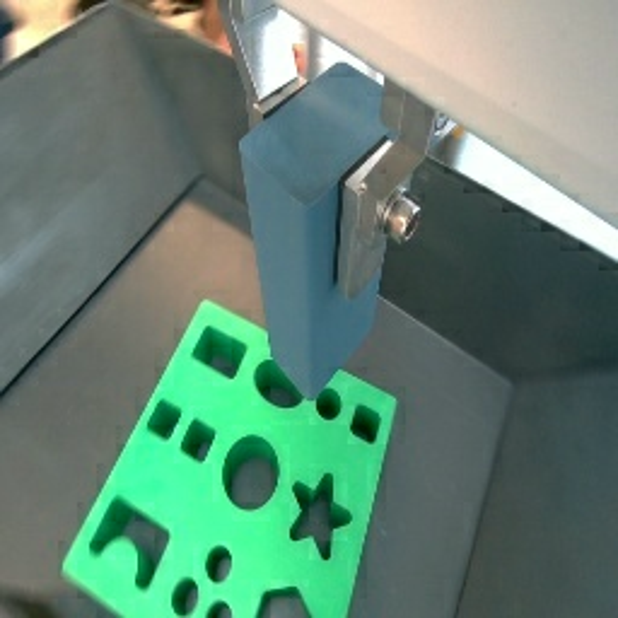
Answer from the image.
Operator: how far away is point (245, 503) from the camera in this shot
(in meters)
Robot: 0.38 m.
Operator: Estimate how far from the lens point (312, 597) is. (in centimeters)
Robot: 31 cm.
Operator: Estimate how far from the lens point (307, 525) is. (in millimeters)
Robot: 374 mm.
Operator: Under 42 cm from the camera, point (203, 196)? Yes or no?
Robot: No.
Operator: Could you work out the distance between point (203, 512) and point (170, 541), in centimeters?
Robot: 3 cm.
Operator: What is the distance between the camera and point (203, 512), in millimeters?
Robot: 335 mm.
